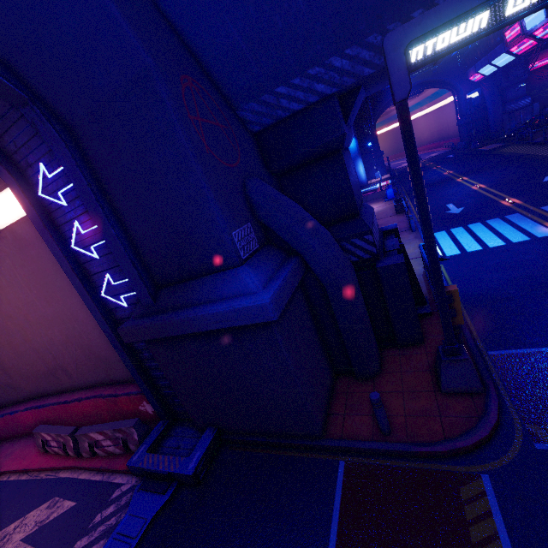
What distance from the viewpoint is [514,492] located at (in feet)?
14.9

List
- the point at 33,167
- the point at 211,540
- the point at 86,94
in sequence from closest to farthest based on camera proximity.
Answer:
1. the point at 86,94
2. the point at 211,540
3. the point at 33,167

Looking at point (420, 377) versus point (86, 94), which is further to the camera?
point (420, 377)

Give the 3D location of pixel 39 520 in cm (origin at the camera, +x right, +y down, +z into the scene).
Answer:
(-650, 683, 760)

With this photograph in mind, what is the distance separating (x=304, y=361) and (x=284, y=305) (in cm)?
180

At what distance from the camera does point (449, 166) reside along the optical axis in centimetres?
3459

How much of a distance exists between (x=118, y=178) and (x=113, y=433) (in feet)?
25.2

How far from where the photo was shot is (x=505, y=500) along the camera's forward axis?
450 cm

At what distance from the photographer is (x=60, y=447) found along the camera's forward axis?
31.2ft

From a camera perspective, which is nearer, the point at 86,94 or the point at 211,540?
the point at 86,94

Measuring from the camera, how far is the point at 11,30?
4.53m

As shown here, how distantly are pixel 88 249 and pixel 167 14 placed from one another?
212 inches

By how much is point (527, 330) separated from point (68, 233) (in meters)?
12.4

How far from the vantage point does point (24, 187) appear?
6625 millimetres

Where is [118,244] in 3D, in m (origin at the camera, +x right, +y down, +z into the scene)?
(-3.54, -0.67, 6.25)

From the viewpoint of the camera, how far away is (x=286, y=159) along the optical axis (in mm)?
7750

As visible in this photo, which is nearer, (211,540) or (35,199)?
(211,540)

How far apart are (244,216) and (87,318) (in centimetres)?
689

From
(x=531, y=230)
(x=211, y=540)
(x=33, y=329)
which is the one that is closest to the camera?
(x=211, y=540)

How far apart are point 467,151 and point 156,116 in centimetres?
4884

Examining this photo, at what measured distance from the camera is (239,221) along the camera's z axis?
6020 mm

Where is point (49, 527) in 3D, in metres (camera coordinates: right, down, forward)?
(-5.98, 6.73, 7.29)

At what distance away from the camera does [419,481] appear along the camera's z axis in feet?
17.0
